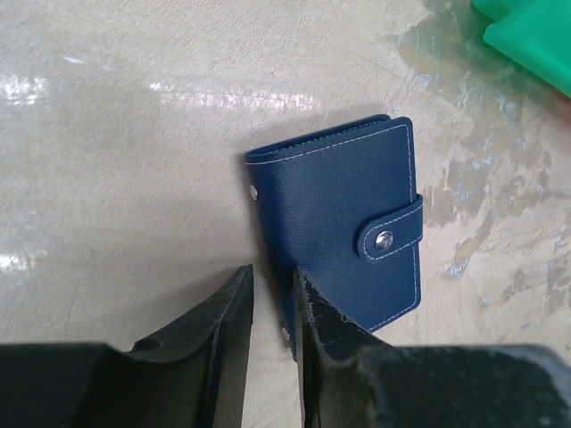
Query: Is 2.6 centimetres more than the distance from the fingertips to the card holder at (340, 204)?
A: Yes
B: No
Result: B
